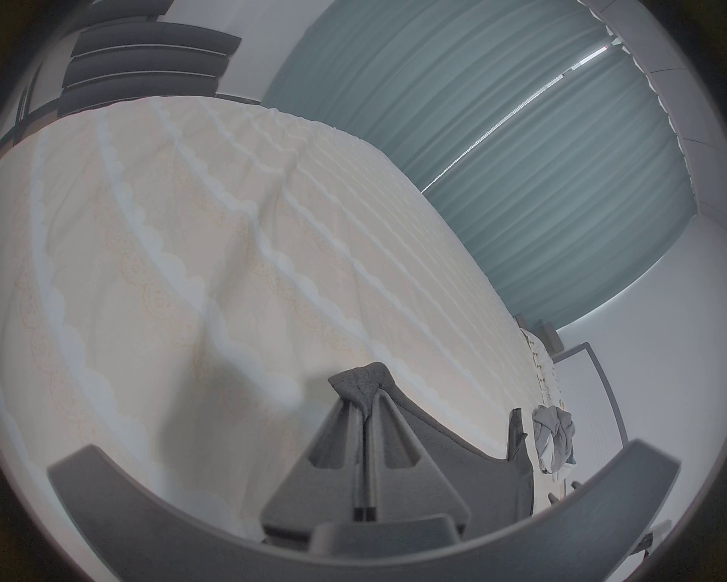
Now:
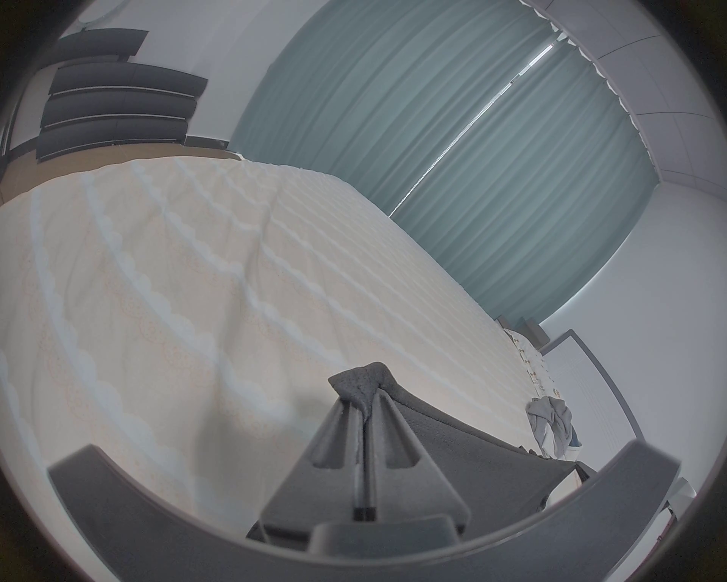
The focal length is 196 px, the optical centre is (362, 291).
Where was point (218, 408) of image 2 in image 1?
[198, 375]
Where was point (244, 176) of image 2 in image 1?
[272, 123]
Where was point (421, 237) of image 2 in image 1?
[451, 219]
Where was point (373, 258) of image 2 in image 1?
[405, 227]
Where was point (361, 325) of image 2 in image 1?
[386, 296]
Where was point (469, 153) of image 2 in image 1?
[513, 139]
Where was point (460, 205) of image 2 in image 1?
[497, 191]
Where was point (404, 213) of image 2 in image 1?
[437, 190]
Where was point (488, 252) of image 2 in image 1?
[518, 246]
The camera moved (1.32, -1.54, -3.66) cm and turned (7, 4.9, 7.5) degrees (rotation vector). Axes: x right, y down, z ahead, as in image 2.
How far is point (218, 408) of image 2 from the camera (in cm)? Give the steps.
Match in image 1: (198, 375)
Lens distortion: too large to triangulate
Estimated depth ≈ 9.9 cm
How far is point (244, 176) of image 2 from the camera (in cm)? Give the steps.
Match in image 1: (272, 123)
Lens distortion: too large to triangulate
Estimated depth ≈ 32.3 cm
